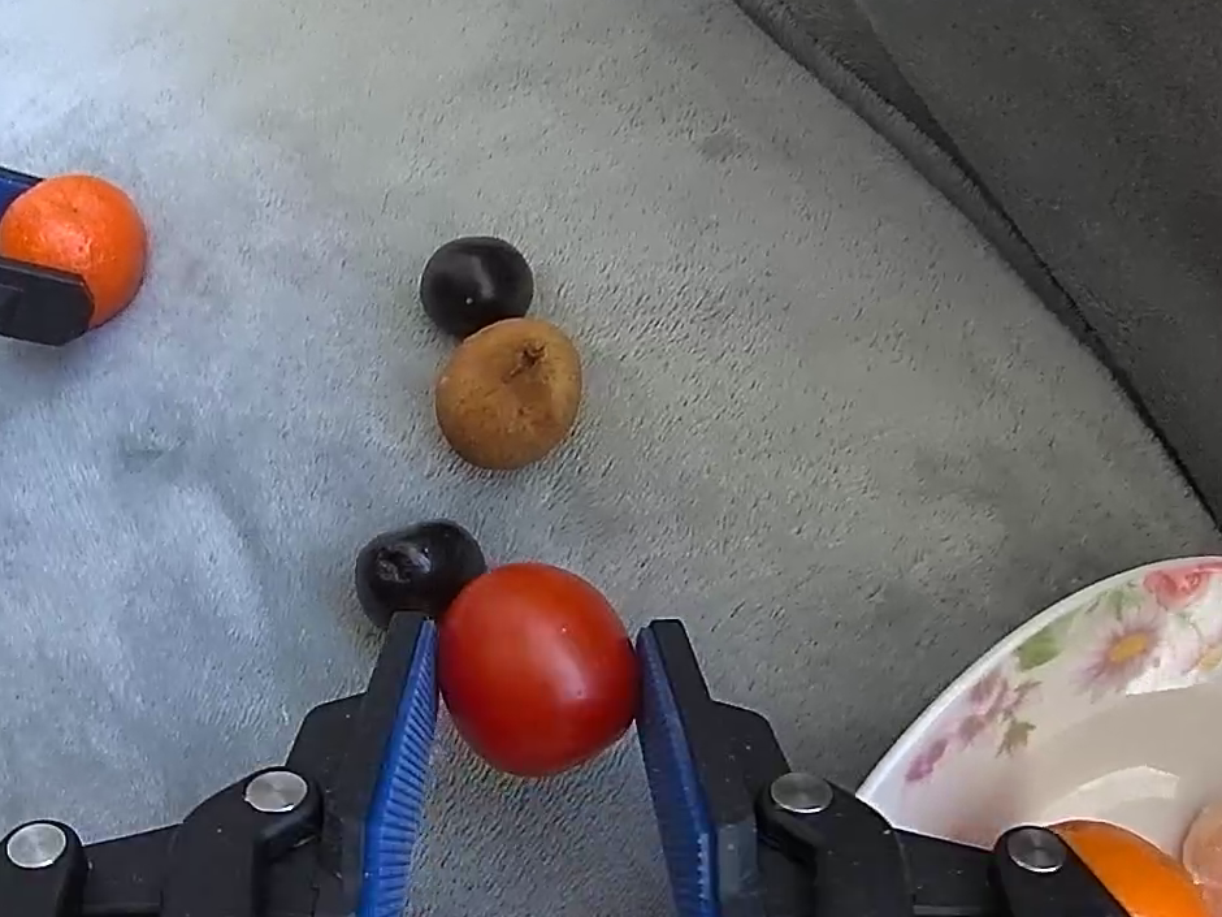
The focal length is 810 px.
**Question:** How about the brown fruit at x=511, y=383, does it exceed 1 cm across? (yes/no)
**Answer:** yes

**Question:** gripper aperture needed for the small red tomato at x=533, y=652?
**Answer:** 2.8 cm

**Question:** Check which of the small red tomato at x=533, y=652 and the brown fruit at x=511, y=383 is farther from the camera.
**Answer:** the brown fruit

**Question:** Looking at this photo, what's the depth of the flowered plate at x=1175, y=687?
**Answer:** 11.2 cm

